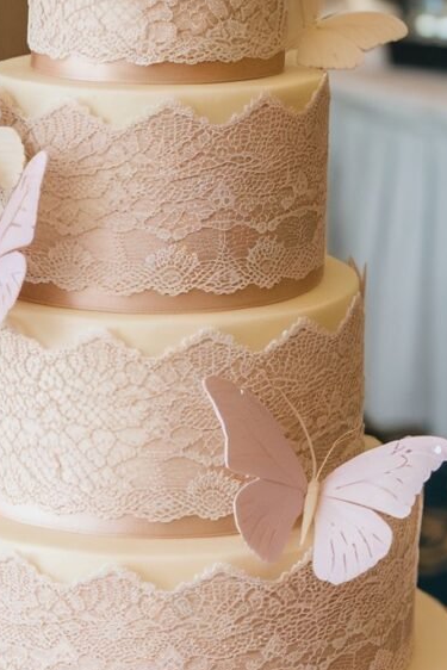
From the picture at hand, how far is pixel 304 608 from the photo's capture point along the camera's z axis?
1.27 metres

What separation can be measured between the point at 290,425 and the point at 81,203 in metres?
0.26

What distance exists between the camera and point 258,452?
1.19m

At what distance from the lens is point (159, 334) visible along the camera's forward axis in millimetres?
1252

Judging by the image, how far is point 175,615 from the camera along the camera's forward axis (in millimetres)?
1238

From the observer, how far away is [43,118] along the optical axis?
1.26 m

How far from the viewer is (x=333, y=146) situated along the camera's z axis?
13.7ft

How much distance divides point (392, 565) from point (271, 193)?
0.34 meters

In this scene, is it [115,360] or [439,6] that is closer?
[115,360]

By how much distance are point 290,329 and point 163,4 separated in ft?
0.95

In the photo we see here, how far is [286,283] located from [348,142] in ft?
9.18

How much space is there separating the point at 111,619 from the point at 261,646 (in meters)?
0.12

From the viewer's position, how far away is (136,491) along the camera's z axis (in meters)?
1.27

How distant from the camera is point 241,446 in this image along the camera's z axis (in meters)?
1.17

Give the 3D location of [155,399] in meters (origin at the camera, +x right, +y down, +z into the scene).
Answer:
(-0.06, 0.05, 1.26)

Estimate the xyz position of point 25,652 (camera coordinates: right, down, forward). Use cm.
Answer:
(-16, 26, 126)

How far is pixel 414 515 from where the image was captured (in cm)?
140

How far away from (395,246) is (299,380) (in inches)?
104

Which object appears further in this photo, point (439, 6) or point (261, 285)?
point (439, 6)

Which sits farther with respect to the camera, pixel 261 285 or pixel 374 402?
pixel 374 402

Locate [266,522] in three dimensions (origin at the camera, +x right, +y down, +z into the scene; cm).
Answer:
(3, 14, 119)
